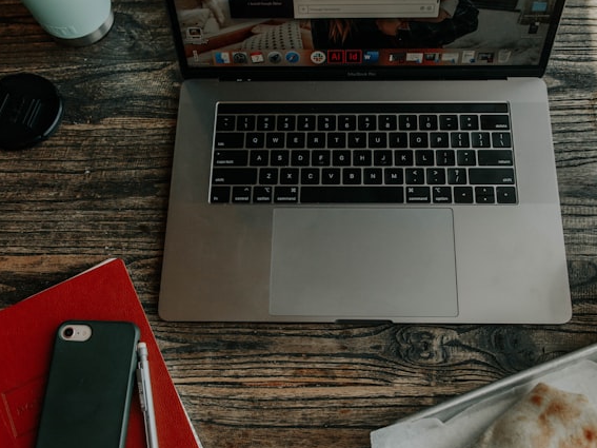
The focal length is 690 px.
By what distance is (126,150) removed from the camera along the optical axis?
0.77 metres

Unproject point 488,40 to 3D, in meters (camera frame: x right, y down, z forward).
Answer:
(0.19, -0.19, 0.71)

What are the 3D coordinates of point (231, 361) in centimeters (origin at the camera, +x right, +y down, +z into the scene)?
(-6, 13, 67)

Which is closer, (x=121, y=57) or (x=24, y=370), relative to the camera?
(x=24, y=370)

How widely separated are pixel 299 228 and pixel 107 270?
0.19m

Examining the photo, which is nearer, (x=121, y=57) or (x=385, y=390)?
(x=385, y=390)

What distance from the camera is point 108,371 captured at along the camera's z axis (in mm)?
637

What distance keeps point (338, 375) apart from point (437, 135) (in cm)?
27

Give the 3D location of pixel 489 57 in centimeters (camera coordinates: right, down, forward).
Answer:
(20, -17, 73)

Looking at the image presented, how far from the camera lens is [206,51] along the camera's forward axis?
740mm

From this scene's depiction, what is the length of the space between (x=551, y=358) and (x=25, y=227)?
1.79ft

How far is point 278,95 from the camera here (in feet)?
2.49

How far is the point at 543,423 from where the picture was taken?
23.0 inches

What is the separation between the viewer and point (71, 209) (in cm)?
74

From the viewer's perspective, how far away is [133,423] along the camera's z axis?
2.05 feet

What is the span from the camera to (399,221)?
2.30 feet

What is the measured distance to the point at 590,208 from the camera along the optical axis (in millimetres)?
714

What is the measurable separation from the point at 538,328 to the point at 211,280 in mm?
324

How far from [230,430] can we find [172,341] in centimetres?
10

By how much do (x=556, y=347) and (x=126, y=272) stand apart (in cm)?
43

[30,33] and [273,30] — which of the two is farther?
[30,33]
